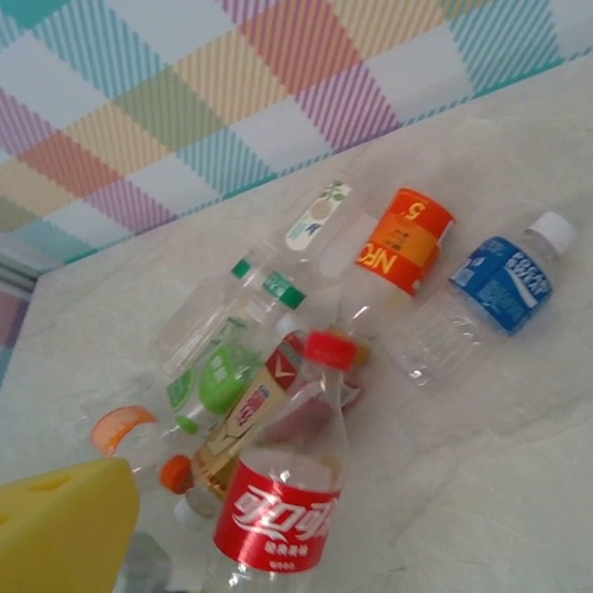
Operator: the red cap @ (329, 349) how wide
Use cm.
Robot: 2.5 cm
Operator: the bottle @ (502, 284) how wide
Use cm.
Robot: 5.9 cm
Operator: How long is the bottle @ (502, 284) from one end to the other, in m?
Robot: 0.170 m
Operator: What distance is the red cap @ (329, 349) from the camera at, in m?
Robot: 0.375 m
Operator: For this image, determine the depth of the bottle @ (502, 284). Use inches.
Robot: 13.0 in
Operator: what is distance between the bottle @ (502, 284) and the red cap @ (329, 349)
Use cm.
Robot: 13.8 cm
